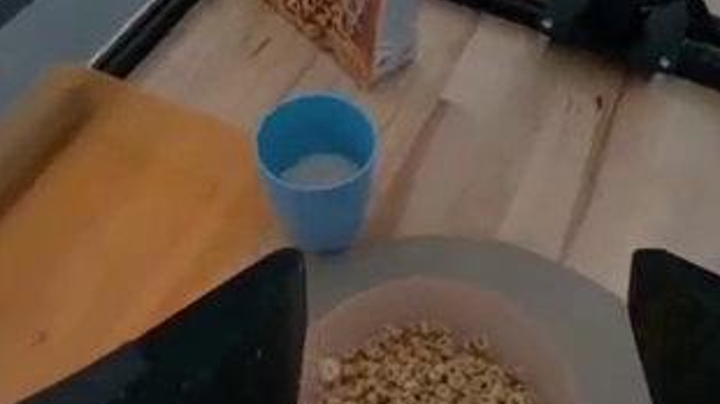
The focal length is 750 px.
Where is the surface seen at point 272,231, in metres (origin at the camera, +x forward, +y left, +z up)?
(0.565, 0.064, -0.021)

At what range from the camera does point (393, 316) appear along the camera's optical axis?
48.3 centimetres

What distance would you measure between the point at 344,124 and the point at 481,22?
0.821 ft

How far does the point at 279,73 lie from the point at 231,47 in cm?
5.4

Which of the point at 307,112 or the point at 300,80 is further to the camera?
the point at 300,80

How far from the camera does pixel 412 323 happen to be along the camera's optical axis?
0.488m

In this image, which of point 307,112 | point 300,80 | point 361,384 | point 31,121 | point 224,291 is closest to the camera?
point 224,291

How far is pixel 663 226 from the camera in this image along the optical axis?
1.859 ft

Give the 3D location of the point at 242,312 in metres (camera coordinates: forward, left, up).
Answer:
(0.084, 0.013, -0.012)

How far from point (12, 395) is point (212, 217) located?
17.4 cm

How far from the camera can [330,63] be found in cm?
66.2

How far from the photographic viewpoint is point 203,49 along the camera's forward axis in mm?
673

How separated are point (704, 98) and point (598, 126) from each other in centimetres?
10.7

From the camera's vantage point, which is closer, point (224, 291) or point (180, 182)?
point (224, 291)

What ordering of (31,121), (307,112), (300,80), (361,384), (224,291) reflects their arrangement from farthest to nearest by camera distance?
(300,80) > (31,121) > (307,112) > (361,384) > (224,291)

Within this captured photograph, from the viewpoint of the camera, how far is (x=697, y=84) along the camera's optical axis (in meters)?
0.648

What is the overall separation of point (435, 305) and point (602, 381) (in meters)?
0.127

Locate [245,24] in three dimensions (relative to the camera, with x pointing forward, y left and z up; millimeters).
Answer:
(690, 105, 163)

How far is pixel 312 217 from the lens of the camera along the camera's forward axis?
1.625 ft

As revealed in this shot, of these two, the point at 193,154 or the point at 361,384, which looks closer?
the point at 361,384

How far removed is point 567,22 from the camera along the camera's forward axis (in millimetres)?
653

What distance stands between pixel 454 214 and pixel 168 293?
215 mm

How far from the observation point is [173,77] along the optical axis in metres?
0.653
